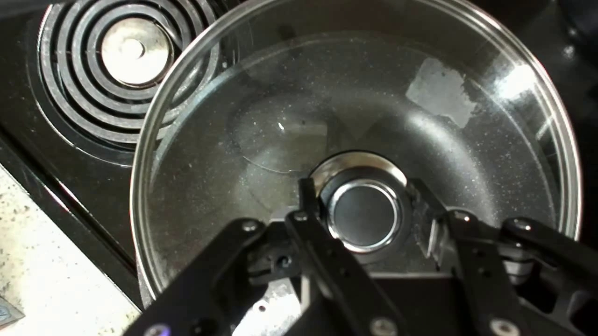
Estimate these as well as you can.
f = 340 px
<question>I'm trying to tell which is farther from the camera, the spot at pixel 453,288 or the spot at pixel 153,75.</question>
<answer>the spot at pixel 153,75</answer>
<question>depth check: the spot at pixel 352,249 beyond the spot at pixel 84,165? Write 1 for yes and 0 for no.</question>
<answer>0</answer>
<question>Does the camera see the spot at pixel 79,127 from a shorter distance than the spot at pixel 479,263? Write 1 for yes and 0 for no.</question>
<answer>0</answer>
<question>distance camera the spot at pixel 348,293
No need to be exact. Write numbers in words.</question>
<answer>three inches</answer>
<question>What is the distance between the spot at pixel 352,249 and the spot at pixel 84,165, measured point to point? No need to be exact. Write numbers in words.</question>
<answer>nine inches</answer>
